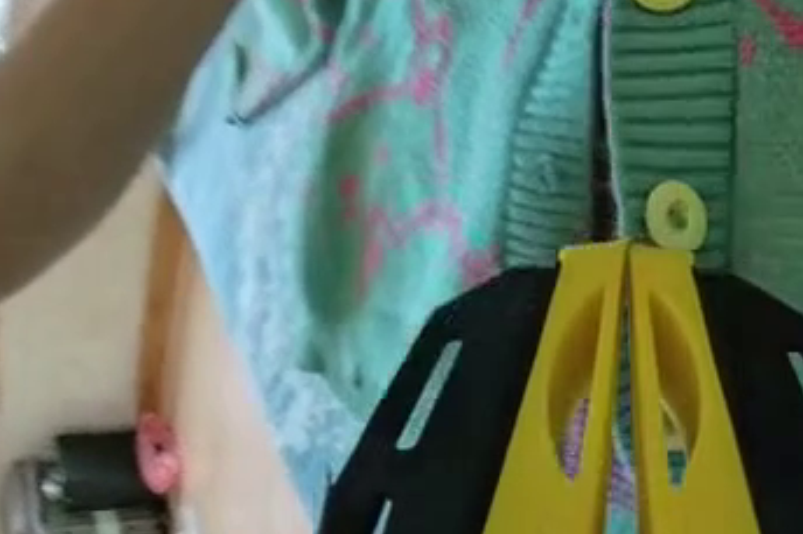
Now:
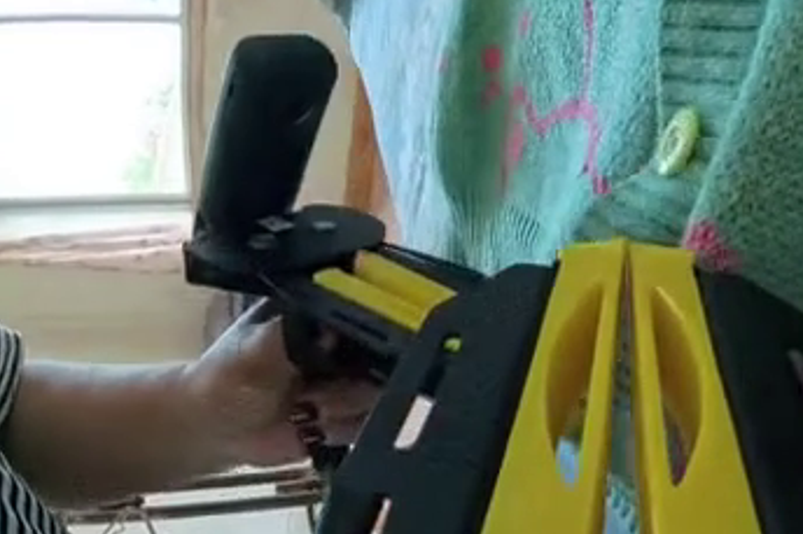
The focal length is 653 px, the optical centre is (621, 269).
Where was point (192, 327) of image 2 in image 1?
out of view
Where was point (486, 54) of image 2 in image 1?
[345, 182]
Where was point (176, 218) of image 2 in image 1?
out of view
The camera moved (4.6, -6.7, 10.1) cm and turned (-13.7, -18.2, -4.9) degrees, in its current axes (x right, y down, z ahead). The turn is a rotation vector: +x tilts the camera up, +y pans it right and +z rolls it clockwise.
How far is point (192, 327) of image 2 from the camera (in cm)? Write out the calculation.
Same point in image 1: out of view, so can't triangulate
Depth by eye ≈ 422.6 cm
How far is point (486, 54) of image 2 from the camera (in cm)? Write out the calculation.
Same point in image 1: (345, 182)
Lens distortion: too large to triangulate
Depth by eye ≈ 46.2 cm
